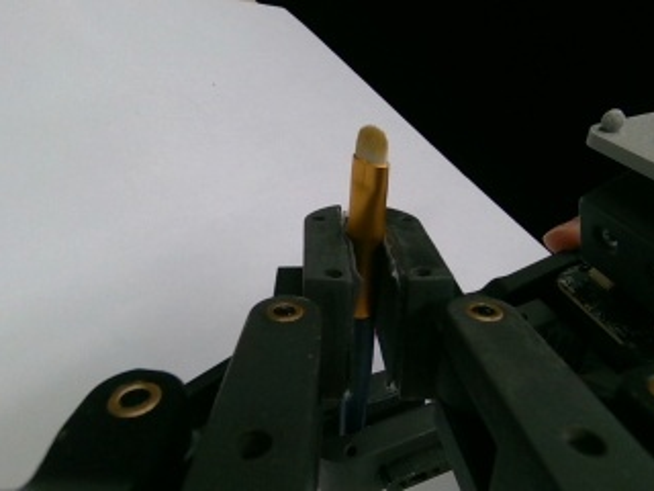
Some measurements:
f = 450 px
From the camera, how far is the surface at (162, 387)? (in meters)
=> I'd estimate 0.060 meters.
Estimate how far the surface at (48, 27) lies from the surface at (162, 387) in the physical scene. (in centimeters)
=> About 34.6 centimeters.
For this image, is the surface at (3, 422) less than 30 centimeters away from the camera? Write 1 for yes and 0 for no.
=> 1
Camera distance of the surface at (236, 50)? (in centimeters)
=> Somewhere near 41.1 centimeters.
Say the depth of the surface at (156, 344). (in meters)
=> Approximately 0.209 meters.
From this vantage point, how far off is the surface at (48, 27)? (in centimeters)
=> It's 30.7 centimeters away.
